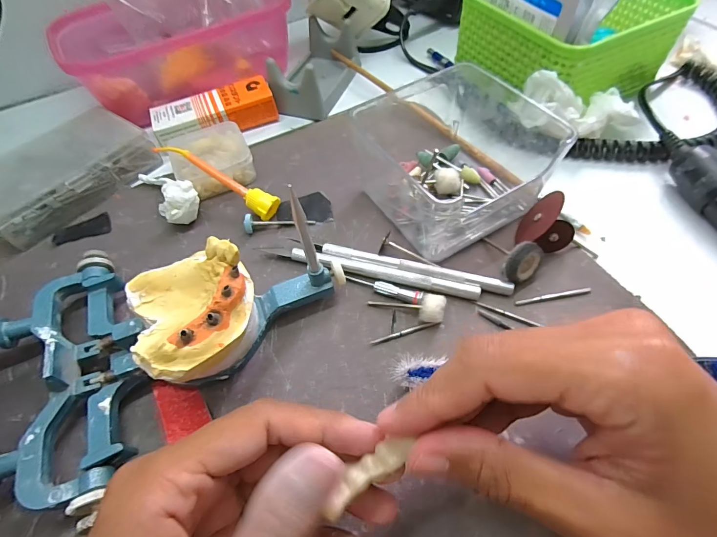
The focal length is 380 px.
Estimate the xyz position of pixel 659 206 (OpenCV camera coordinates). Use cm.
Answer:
(20.3, -4.2, 25.6)

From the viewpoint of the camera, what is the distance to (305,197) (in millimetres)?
269

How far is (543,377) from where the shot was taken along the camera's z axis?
4.26 inches

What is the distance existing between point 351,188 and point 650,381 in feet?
0.695

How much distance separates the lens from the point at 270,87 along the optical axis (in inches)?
12.56

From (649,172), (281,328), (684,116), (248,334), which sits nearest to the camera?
(248,334)

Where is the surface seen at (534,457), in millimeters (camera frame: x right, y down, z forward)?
(55, 59, 119)

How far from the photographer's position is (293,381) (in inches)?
7.83

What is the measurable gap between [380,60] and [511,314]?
1.021 feet

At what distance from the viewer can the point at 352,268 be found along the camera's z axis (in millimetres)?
229

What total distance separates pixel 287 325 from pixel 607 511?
16.1cm

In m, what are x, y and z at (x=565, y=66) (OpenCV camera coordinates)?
(0.143, -0.140, 0.262)

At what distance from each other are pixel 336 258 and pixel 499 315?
3.95 inches

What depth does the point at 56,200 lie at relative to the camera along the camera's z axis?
0.851 ft

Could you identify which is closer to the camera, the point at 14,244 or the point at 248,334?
the point at 248,334

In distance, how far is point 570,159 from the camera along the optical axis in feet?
0.921

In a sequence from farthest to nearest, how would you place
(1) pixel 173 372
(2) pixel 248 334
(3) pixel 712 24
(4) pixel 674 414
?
(3) pixel 712 24, (2) pixel 248 334, (1) pixel 173 372, (4) pixel 674 414

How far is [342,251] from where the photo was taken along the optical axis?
0.237 metres

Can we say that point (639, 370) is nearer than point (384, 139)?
Yes

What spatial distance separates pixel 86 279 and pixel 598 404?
0.251 meters

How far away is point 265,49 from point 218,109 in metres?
0.106

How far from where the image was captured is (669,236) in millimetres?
247

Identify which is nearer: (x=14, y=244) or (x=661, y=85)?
(x=14, y=244)
